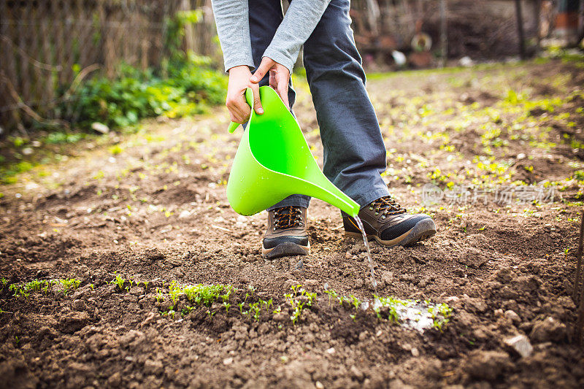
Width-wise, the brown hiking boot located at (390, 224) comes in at 13 cm.
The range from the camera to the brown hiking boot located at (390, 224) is 133 cm.
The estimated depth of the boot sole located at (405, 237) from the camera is 132 cm.
